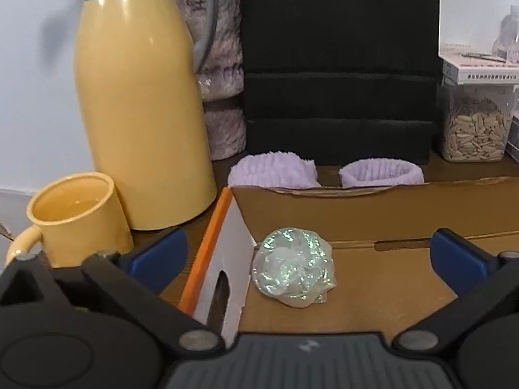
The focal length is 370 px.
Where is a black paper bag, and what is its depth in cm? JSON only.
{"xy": [341, 64], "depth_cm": 46.4}
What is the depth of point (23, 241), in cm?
24.0
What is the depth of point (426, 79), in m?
0.454
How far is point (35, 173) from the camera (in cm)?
69.4
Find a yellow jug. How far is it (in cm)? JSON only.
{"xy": [137, 60], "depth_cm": 31.4}
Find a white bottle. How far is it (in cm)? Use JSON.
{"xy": [514, 43], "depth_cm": 50.5}
